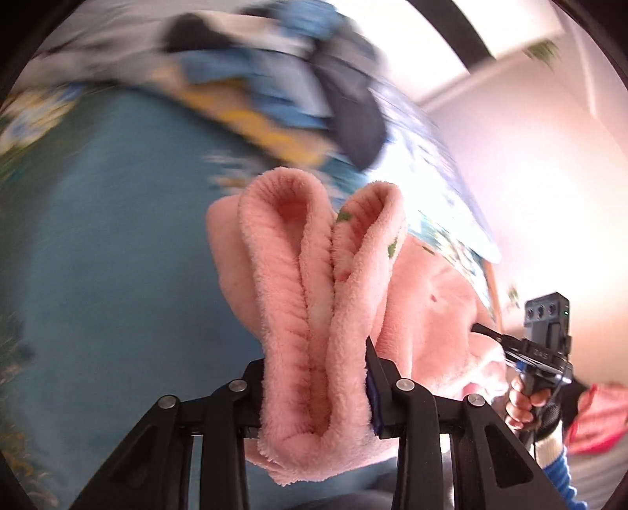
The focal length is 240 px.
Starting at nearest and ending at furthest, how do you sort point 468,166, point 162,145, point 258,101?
point 162,145
point 258,101
point 468,166

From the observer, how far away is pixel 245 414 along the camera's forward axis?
0.223 feet

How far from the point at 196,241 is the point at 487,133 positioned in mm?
3052

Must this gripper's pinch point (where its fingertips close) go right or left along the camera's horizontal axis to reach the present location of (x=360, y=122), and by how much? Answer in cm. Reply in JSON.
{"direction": "right", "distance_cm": 6.4}

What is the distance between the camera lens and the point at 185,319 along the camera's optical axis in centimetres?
18.4

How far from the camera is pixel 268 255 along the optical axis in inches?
3.83

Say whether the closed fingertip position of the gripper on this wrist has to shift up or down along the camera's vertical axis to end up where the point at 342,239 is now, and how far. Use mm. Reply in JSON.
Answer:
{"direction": "up", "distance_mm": 51}

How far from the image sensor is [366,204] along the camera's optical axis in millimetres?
115

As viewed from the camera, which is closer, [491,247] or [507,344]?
[507,344]

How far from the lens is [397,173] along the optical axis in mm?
482

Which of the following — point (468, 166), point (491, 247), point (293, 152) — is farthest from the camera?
point (468, 166)

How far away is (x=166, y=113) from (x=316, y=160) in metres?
0.228

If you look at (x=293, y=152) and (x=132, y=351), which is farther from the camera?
(x=293, y=152)

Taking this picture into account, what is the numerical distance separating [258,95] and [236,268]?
266 mm

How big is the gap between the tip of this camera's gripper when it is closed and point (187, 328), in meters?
0.125

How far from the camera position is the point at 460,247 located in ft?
2.293

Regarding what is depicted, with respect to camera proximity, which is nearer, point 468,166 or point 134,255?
point 134,255

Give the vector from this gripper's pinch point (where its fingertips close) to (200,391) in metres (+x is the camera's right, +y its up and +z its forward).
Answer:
(-0.101, -0.065, 0.041)

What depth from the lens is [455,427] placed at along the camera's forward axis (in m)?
0.060

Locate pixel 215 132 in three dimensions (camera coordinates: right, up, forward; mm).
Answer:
(-134, 186, 252)

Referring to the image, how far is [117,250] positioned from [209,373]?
0.137 m

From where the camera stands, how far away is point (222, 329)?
20.2 cm

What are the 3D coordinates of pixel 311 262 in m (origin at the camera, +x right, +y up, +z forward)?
(-0.003, 0.005, 0.102)

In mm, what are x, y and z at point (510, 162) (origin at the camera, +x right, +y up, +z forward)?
(1962, 1156, 1664)

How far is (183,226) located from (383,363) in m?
0.211

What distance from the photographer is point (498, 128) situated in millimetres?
1733

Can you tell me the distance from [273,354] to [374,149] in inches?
15.41
